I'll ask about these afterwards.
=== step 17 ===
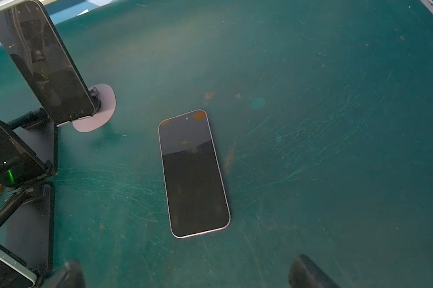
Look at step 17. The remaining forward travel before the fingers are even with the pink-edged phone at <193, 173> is 0.187 meters.
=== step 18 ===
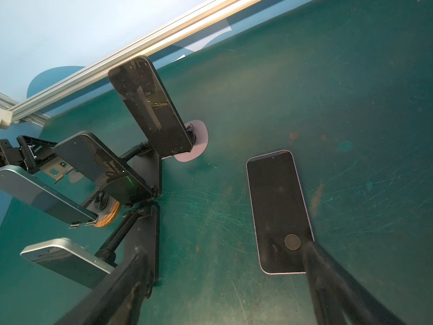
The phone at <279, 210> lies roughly 0.177 meters from the fingertips.
